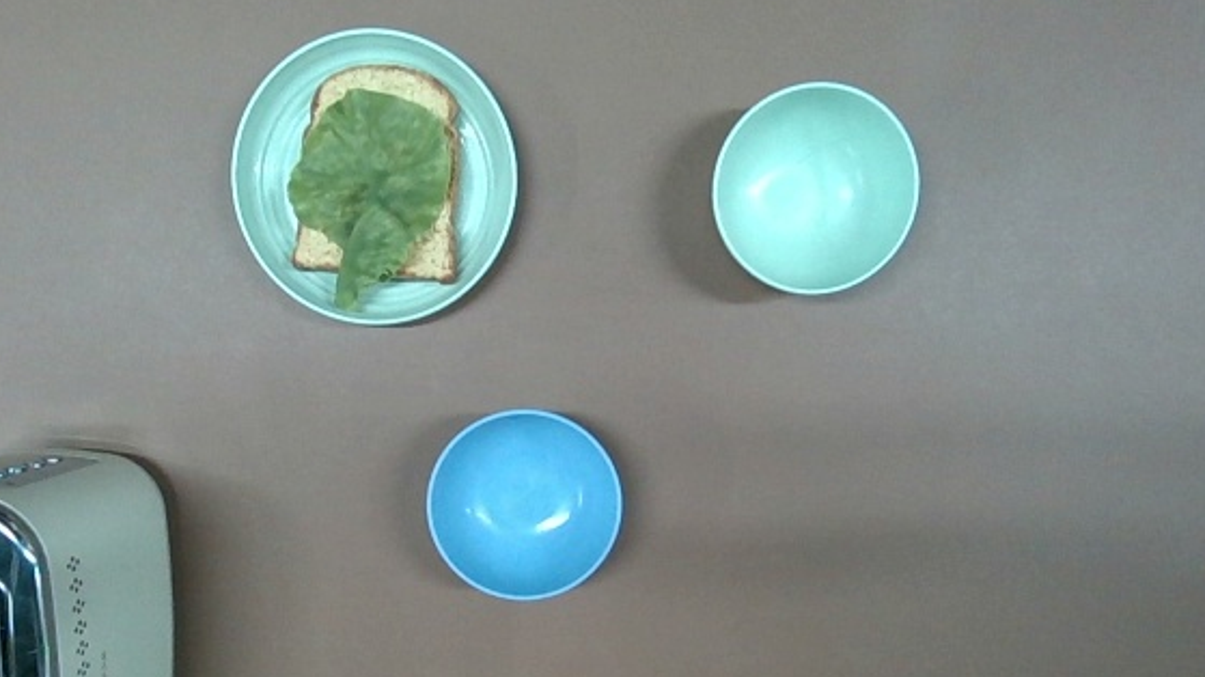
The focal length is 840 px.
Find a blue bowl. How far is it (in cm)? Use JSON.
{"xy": [524, 492], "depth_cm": 62.7}
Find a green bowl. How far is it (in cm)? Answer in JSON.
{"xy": [815, 173], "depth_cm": 58.3}
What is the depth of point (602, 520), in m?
0.597
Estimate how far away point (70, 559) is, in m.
0.494
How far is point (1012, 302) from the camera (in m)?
0.605
